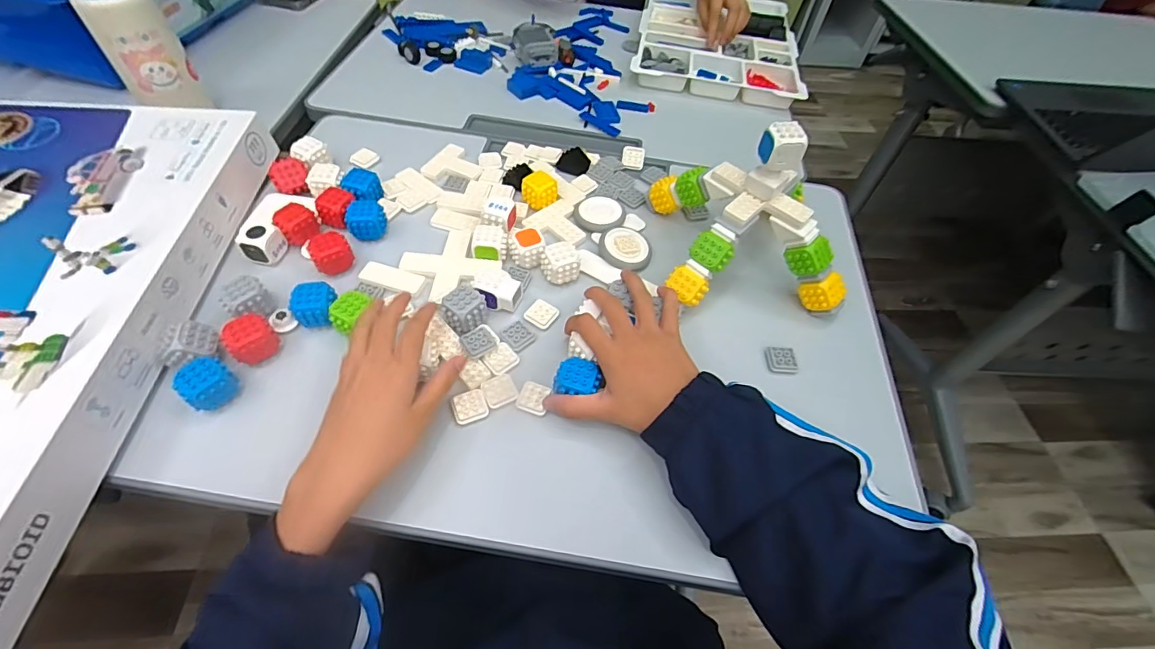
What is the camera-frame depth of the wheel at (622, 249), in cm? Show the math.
Edge pixels: (599, 249), (651, 249)
True size parallel to the image plane ≈ 5.8 cm
Apparent size = 651 - 599 = 52 px
Focal length ≈ 490 px
Distance from the camera = focal length × true size / apparent size = 490 × 5.8 / 52 = 54.7 cm
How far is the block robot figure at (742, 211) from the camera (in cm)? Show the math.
Edge pixels: (773, 122), (822, 313)
True size parallel to the image plane ≈ 19.3 cm
Apparent size = √((822 - 773)² + (313 - 122)²) = 197 px
Distance from the camera = focal length × true size / apparent size = 490 × 19.3 / 197 = 48.0 cm
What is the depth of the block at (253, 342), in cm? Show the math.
Edge pixels: (233, 318), (266, 361)
True size parallel to the image plane ≈ 4.7 cm
Apparent size = √((266 - 233)² + (361 - 318)²) = 54 px
Distance from the camera = focal length × true size / apparent size = 490 × 4.7 / 54 = 42.6 cm
